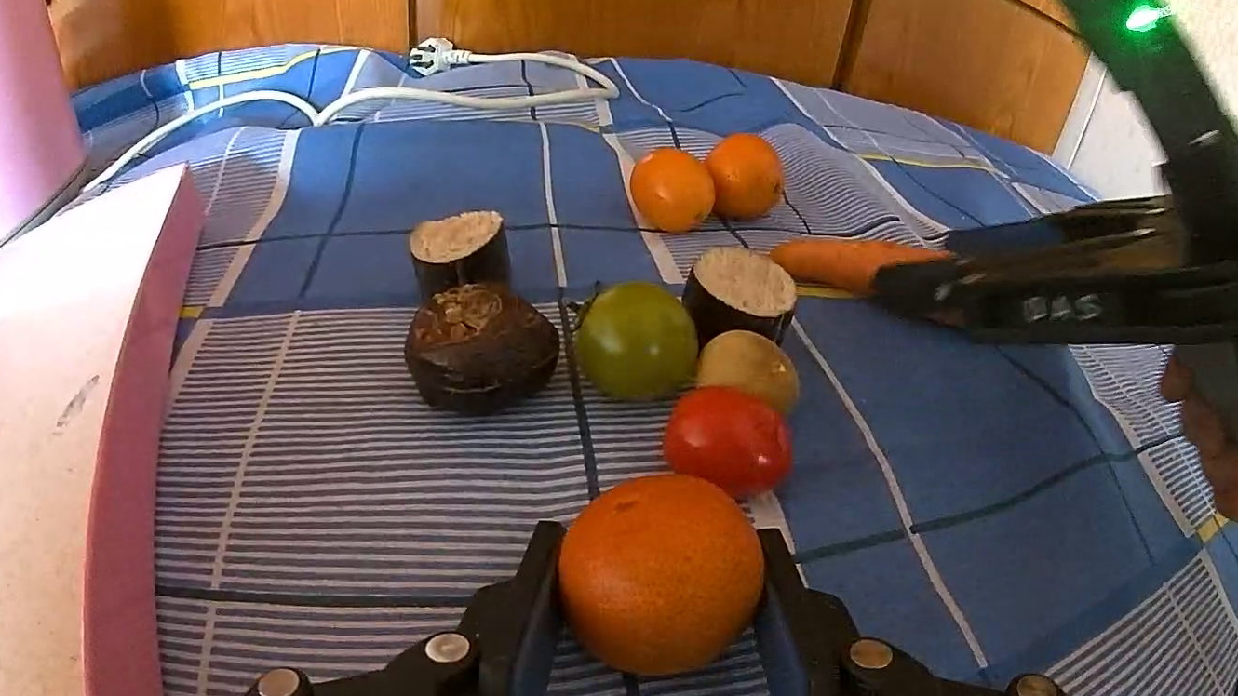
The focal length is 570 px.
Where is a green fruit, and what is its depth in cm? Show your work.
Pixel: (638, 340)
Edge pixels: (575, 345), (696, 336)
Size in the image = √((696 − 575)² + (345 − 336)²) = 121 px
Actual size ≈ 3.2 cm
Distance = focal length × actual size ÷ size in the image = 570 × 3.2 ÷ 121 = 15.1 cm
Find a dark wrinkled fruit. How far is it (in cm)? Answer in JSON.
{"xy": [482, 349], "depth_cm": 13.9}
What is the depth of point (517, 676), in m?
0.074
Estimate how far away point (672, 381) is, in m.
0.151
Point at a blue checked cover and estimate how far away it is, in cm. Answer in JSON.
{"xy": [436, 181], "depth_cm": 23.4}
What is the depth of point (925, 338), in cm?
20.3
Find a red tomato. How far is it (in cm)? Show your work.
Pixel: (729, 442)
Edge pixels: (670, 414), (792, 467)
Size in the image = √((792 − 670)² + (467 − 414)²) = 133 px
Actual size ≈ 3.2 cm
Distance = focal length × actual size ÷ size in the image = 570 × 3.2 ÷ 133 = 13.7 cm
